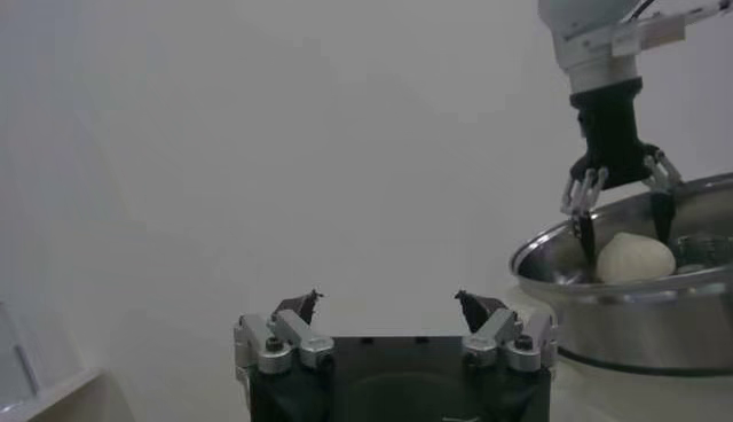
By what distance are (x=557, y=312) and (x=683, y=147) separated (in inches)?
21.03

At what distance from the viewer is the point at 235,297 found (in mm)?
672

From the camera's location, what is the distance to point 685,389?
250 mm

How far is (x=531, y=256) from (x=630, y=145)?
0.157m

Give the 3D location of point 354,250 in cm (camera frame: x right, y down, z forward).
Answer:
(-2.4, 6.6, 65.6)

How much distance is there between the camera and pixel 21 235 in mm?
674

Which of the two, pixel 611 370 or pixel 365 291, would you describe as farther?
pixel 365 291

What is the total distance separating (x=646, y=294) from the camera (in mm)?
249

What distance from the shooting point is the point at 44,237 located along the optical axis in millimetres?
674

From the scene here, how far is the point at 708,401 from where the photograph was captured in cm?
24.3

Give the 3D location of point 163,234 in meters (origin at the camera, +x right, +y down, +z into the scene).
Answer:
(-0.365, 0.039, 0.667)

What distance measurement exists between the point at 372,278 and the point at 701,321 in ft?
1.549

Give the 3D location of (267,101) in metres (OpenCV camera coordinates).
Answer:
(-0.172, -0.189, 0.641)

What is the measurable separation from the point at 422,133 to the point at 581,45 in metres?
0.297

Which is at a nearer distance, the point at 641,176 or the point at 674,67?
the point at 641,176

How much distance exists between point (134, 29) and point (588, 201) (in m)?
0.740

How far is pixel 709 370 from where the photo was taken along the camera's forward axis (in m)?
0.240

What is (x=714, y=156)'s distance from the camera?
632 mm

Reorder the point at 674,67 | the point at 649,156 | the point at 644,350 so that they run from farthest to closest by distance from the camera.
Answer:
the point at 674,67, the point at 649,156, the point at 644,350

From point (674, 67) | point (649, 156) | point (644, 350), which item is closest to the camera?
point (644, 350)

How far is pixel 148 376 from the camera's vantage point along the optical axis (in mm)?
690

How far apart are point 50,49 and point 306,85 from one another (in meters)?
0.447
